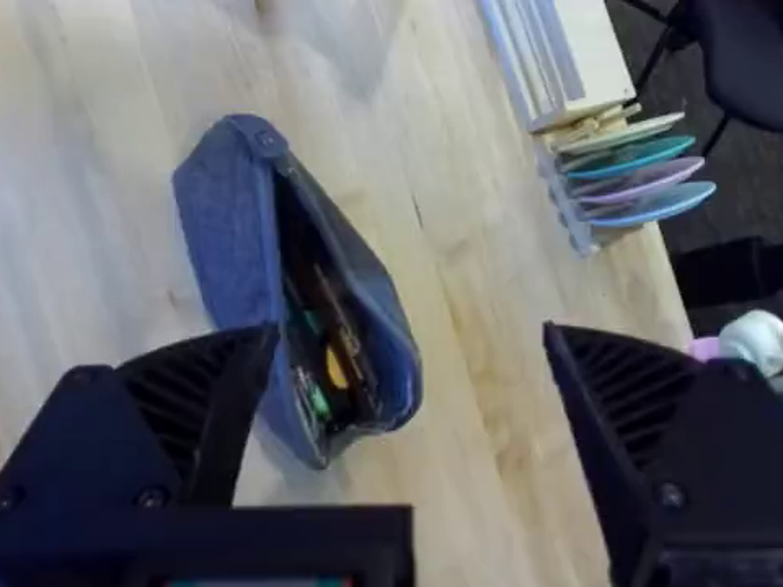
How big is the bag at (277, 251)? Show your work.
Actual span ≈ 22.8 cm
Endpoints: (215, 125), (368, 435)
Apparent span = √((368 - 215)² + (435 - 125)²) = 346 px
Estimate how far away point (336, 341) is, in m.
0.418
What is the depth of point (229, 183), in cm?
35.4
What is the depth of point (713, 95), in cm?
173.4
